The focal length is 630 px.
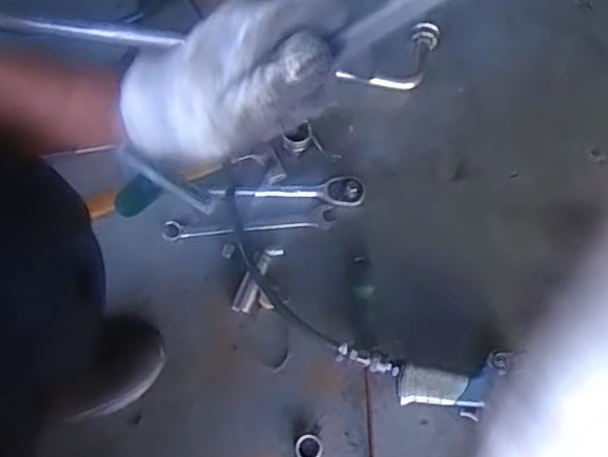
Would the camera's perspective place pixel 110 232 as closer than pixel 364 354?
No

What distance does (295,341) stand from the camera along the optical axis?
764mm

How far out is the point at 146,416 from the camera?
75.1 cm

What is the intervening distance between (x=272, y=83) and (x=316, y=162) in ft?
1.776

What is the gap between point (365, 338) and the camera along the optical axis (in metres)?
0.747

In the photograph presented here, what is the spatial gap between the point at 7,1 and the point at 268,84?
0.865 meters

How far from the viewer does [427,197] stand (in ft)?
2.784

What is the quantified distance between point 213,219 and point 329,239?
0.157m

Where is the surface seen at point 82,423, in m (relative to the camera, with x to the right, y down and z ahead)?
(-0.256, 0.226, 0.732)

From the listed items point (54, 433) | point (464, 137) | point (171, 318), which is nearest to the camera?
point (54, 433)

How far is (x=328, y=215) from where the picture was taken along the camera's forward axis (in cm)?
84.0

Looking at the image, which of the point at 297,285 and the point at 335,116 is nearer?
the point at 297,285

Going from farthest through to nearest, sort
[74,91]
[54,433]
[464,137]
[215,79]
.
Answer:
[464,137] → [54,433] → [74,91] → [215,79]

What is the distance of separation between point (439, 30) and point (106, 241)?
56.0 centimetres

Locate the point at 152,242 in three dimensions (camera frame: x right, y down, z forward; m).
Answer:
(-0.198, 0.019, 0.826)

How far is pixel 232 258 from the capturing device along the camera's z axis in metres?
0.810

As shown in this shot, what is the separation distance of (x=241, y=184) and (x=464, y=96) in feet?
1.145

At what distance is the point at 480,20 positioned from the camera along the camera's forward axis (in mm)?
923

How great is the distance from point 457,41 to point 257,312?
1.619ft

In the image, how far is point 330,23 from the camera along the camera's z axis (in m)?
0.334

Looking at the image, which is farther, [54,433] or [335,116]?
[335,116]

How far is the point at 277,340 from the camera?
769 mm

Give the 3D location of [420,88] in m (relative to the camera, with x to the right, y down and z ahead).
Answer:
(0.169, -0.202, 0.918)
